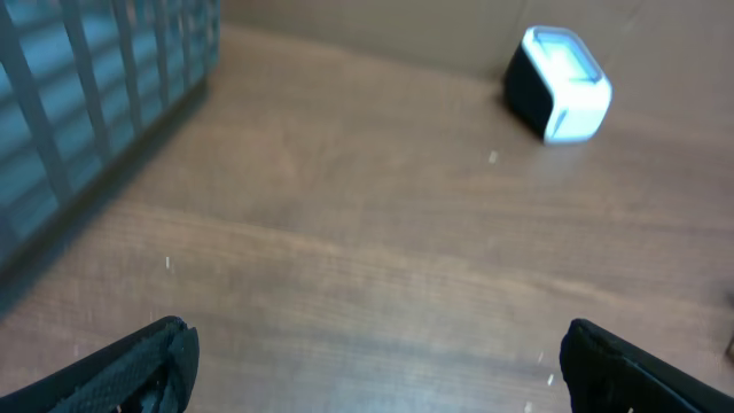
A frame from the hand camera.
1. Which is nearest the camera out of the spot at pixel (x=310, y=382) and the spot at pixel (x=624, y=28)?
spot at pixel (x=310, y=382)
2. Estimate the real-world distance between the spot at pixel (x=606, y=309) and the spot at pixel (x=395, y=316). [centimeters]
16.1
3. The spot at pixel (x=606, y=309) or the spot at pixel (x=52, y=123), which one's closer?
spot at pixel (x=52, y=123)
4. Which lies at a shorter distance from the camera: the spot at pixel (x=539, y=70) or the spot at pixel (x=395, y=316)?
spot at pixel (x=395, y=316)
5. Give the depth of the spot at pixel (x=372, y=262) relative to the camera. [centimeters]
26.4
6. how far is it the spot at pixel (x=310, y=382) to the spot at pixel (x=372, y=262)
[centimeters]
9.3
